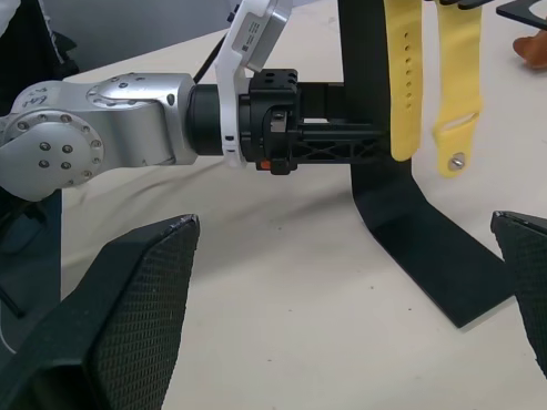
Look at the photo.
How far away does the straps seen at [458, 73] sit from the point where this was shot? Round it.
I'd say 21 cm.

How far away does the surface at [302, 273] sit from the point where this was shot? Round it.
I'd say 29 cm.

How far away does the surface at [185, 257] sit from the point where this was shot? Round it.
I'd say 9 cm.

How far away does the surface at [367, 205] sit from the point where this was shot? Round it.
I'd say 33 cm.

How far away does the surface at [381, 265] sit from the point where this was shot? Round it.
I'd say 29 cm.

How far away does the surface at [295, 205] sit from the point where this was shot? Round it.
I'd say 35 cm.

